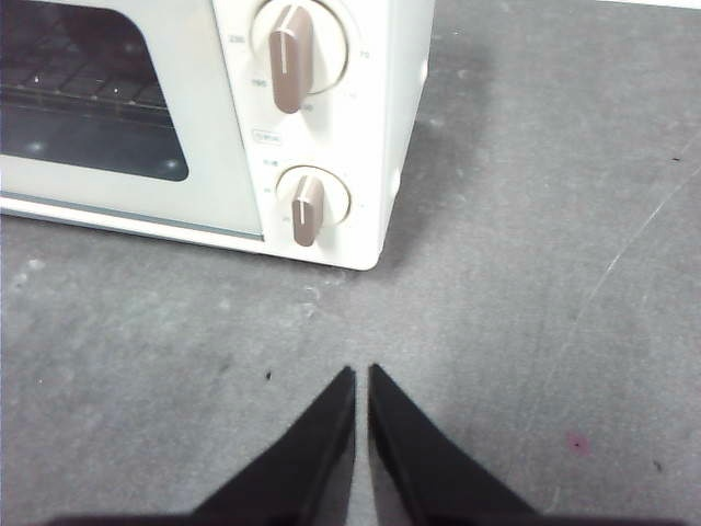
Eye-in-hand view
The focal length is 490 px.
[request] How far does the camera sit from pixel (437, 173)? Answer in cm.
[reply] Somewhere near 36.9 cm.
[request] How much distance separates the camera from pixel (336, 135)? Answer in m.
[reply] The depth is 0.207 m.
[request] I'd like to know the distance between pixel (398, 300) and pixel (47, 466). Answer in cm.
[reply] That's roughly 19.5 cm.
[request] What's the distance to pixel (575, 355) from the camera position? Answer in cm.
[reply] Somewhere near 27.1 cm.
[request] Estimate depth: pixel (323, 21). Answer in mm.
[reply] About 170 mm from the camera.
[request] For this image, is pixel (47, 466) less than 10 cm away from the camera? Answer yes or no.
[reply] No.
